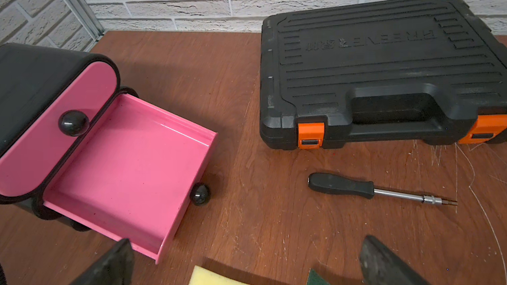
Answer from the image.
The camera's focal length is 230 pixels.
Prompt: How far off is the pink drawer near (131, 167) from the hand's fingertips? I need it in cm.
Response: The pink drawer near (131, 167) is 29.1 centimetres away.

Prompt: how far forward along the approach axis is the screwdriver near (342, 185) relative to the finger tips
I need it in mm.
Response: 184 millimetres.

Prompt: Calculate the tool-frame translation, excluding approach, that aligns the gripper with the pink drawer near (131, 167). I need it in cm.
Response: It's 17.2 centimetres left and 11.7 centimetres down.

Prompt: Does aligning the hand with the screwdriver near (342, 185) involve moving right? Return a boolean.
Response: true

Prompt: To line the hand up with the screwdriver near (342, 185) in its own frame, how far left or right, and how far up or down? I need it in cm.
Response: You'd move 13.0 centimetres right and 12.9 centimetres down.

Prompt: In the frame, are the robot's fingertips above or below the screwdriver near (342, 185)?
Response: In the frame, the robot's fingertips are below the screwdriver near (342, 185).

